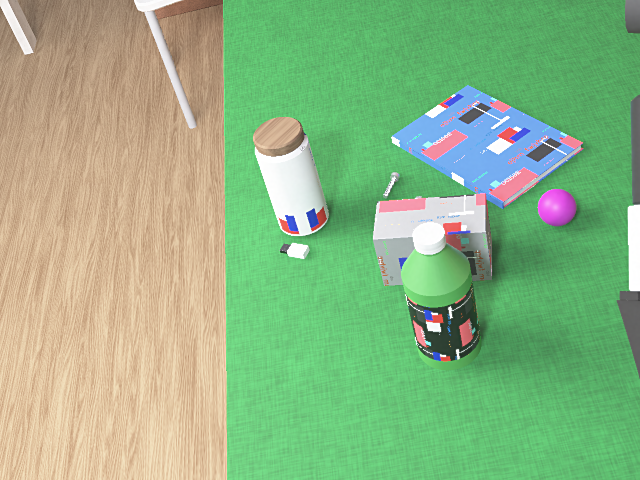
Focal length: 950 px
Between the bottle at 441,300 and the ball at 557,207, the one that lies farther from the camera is the ball.
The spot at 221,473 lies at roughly 208.2 centimeters from the camera.
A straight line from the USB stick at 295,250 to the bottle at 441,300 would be 28.2 centimeters long.
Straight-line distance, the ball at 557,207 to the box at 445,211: 13.1 centimeters.
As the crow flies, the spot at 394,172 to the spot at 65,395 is 143.4 centimeters.
